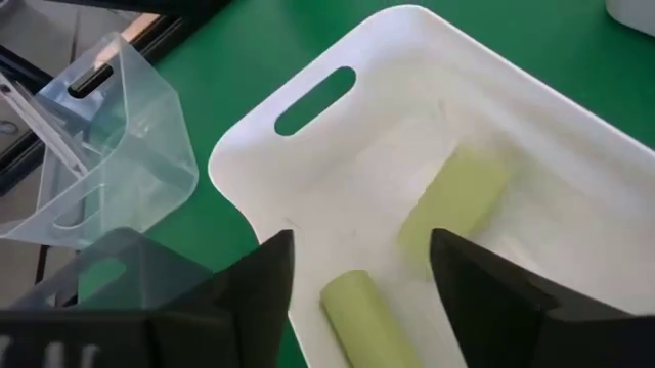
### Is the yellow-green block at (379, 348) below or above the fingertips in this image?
below

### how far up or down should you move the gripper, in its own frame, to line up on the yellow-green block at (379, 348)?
0.064 m down

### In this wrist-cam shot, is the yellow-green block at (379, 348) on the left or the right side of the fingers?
right

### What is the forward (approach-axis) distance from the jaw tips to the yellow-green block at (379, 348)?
about 0.019 m

